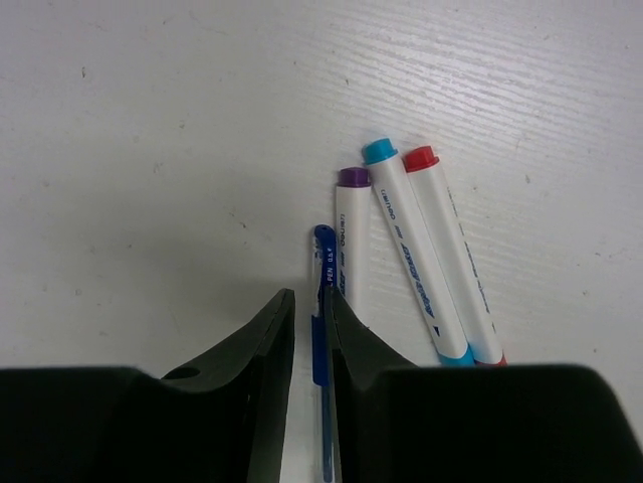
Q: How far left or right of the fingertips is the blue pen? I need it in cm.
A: 0.6 cm right
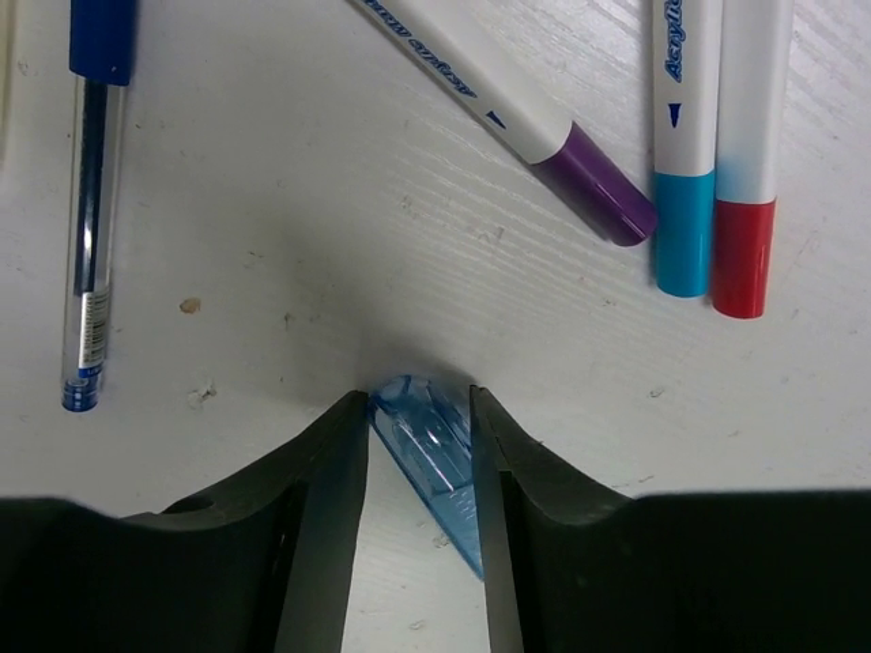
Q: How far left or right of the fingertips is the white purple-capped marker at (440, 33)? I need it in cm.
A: 0.6 cm right
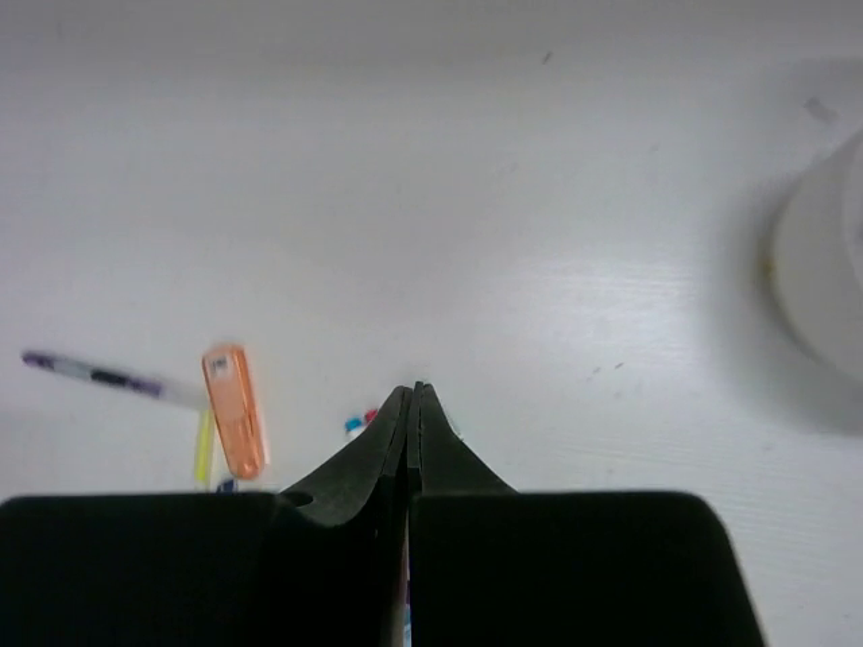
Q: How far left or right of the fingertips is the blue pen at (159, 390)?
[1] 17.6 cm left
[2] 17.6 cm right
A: 1
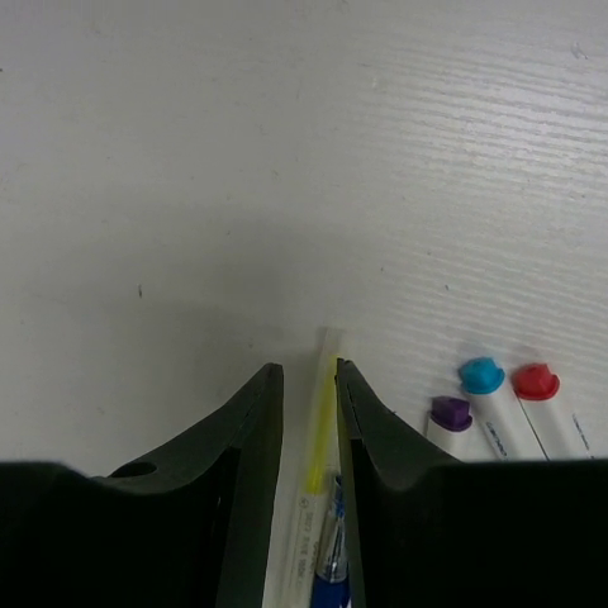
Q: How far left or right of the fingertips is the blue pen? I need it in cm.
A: 0.6 cm right
